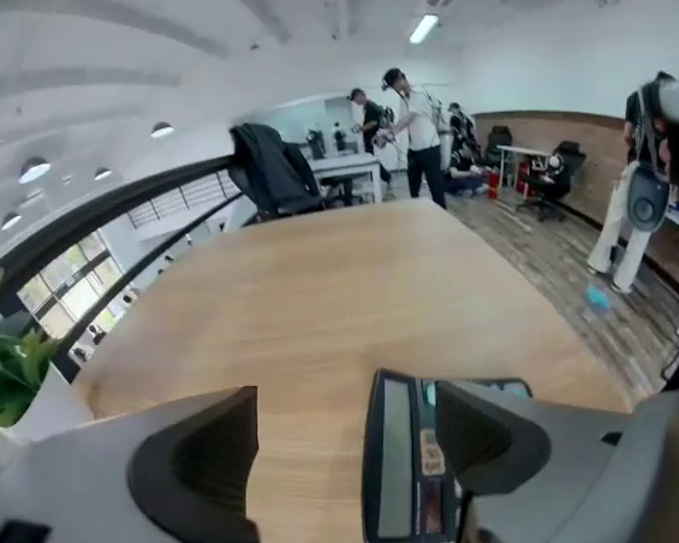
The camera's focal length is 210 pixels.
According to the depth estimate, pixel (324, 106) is 512.1 centimetres from the camera.
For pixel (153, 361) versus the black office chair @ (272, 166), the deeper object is the black office chair @ (272, 166).
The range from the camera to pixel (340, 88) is 436.2 centimetres.
